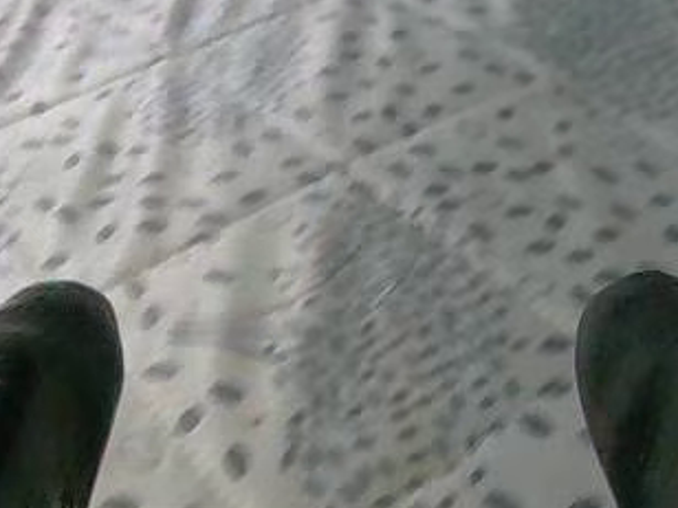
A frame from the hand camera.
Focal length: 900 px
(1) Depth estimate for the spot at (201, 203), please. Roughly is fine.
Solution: 28 centimetres.
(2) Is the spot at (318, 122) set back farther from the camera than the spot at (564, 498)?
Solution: Yes.
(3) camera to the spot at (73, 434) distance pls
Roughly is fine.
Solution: 9 centimetres.
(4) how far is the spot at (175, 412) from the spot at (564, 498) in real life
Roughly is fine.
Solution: 9 centimetres.
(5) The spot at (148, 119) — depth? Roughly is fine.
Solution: 32 centimetres.
